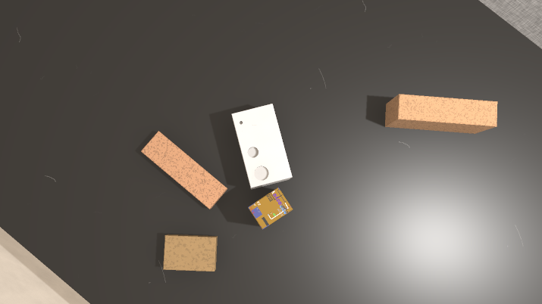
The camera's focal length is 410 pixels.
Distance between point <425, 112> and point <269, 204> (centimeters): 24.0 centimeters
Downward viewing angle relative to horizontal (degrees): 82°
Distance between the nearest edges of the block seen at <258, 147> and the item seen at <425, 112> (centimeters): 15.4 centimeters
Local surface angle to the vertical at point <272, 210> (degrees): 90°
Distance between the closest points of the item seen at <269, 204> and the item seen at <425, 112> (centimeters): 18.2 centimeters
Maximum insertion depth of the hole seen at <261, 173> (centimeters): 0.4 centimeters
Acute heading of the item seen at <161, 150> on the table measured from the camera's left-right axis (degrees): 40°
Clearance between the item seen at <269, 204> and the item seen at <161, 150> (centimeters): 3.9 centimeters
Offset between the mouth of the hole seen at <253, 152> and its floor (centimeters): 0.5 centimeters
